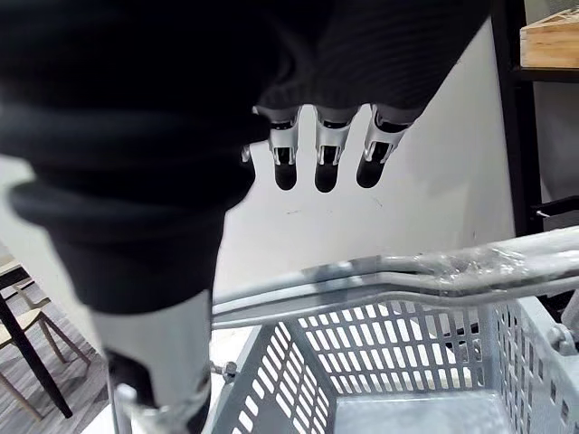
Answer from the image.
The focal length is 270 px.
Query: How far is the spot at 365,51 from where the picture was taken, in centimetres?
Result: That's 6.5 cm.
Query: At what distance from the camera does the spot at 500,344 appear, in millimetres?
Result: That's 290 mm.
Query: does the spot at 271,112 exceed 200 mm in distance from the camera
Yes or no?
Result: No
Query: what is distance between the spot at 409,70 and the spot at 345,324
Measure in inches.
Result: Best guess: 12.2 in.
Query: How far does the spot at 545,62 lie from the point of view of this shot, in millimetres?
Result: Its depth is about 411 mm.
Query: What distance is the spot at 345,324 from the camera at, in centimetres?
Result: Close to 33.5 cm.
